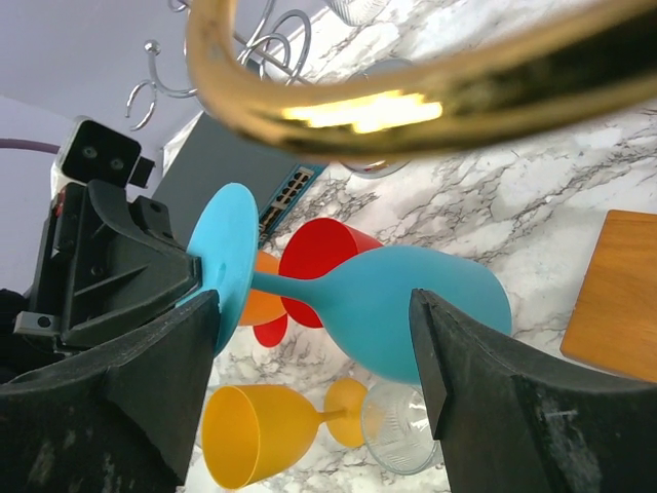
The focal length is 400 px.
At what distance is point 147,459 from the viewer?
0.302 ft

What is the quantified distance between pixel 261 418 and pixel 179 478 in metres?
0.228

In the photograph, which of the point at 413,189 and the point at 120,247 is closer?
the point at 120,247

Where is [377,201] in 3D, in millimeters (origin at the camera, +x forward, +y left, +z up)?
(489, -55, 58)

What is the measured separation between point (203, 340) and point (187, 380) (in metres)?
0.017

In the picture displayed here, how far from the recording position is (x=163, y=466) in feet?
0.330

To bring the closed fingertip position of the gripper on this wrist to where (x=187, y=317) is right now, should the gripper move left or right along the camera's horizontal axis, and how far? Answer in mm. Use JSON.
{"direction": "left", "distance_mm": 37}

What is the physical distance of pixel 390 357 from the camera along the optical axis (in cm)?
20.0

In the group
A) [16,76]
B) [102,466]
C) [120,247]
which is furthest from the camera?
[16,76]

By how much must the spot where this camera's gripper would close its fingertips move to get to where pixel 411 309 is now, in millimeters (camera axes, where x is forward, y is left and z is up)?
(13, -38, -5)

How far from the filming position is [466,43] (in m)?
0.443

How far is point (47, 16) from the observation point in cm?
60.5

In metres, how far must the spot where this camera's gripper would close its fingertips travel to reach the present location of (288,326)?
0.415

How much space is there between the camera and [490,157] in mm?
404

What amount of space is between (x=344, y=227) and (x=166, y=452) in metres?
0.212

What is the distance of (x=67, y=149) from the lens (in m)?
0.255

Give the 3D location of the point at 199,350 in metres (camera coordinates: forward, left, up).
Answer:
(0.127, 0.042, -0.032)

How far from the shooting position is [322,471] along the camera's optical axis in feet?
1.556

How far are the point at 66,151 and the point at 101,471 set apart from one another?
0.243 metres

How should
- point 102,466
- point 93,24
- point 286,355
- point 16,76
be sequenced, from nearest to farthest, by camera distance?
1. point 102,466
2. point 286,355
3. point 93,24
4. point 16,76

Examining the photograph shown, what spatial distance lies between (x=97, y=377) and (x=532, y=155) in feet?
1.306

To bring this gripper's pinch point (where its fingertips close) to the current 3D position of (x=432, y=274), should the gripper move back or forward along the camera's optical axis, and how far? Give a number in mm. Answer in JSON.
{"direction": "forward", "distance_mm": 60}

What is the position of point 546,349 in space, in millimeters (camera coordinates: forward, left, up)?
(342, -184, -86)

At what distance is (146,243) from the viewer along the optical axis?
204mm

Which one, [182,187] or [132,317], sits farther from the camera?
[182,187]

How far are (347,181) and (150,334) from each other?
0.443 m

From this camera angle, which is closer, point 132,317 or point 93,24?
point 132,317
